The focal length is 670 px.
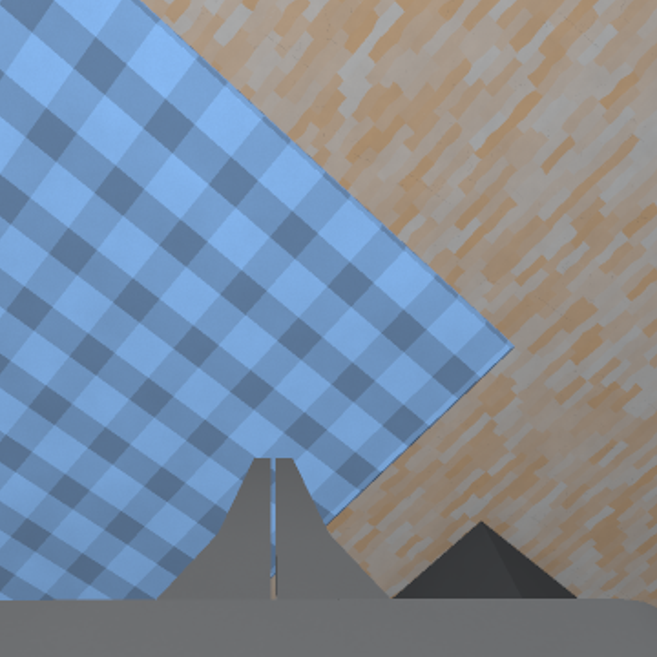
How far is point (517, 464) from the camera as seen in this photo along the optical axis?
1.43 metres

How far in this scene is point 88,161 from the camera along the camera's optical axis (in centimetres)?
25.8

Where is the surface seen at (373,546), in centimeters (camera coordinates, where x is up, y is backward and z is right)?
(-48.3, -146.4, 9.8)

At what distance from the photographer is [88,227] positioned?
0.874ft

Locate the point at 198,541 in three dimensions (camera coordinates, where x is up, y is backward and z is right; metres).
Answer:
(-0.105, -0.320, -0.064)

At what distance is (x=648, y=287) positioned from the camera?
132.7cm

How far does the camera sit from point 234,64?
111.9 cm

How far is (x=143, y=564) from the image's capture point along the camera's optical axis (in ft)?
1.06

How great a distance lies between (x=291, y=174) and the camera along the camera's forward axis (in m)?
0.27

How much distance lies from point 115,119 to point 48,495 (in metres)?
0.17

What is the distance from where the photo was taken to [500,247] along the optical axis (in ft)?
4.17

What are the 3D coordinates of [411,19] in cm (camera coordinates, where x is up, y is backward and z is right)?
(50.1, -112.8, 13.2)

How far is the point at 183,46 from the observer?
0.25 m

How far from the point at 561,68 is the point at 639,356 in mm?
576
